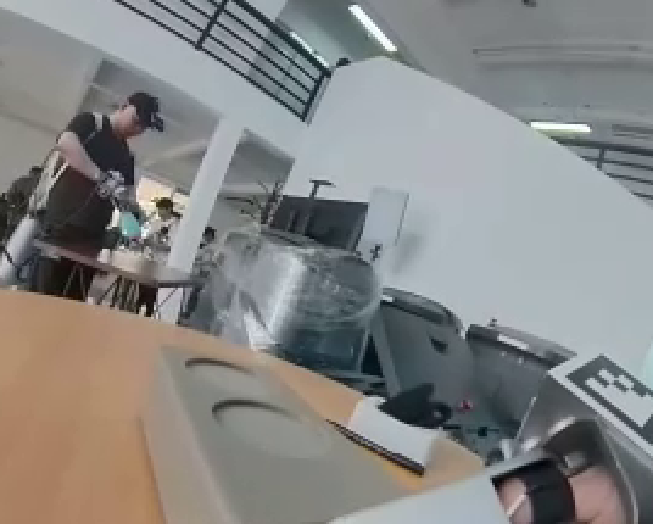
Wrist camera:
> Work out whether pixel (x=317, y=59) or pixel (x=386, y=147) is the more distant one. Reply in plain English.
Pixel (x=317, y=59) is more distant.
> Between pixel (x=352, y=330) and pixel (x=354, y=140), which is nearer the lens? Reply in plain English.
Pretty sure it's pixel (x=352, y=330).
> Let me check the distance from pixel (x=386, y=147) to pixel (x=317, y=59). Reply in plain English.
Best guess: 2.33 m.
